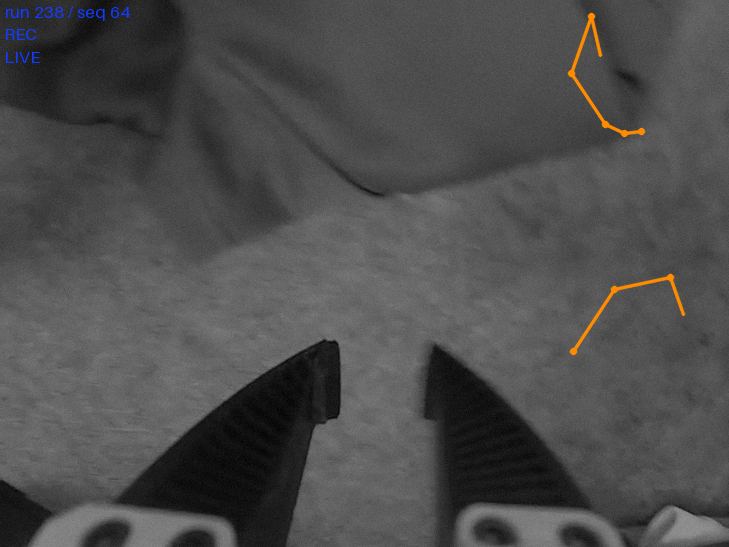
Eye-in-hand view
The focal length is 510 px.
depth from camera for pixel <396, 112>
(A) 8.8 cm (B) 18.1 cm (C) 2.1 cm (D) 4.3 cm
B
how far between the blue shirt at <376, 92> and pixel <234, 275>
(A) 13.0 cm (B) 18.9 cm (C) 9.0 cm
C
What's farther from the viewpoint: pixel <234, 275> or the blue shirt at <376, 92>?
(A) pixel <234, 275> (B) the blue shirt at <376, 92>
A
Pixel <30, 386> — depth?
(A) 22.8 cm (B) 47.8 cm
A
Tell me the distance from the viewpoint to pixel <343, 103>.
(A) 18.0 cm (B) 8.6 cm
A
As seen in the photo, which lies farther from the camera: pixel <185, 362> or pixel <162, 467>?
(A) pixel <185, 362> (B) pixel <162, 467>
A
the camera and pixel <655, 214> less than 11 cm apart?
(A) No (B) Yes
A
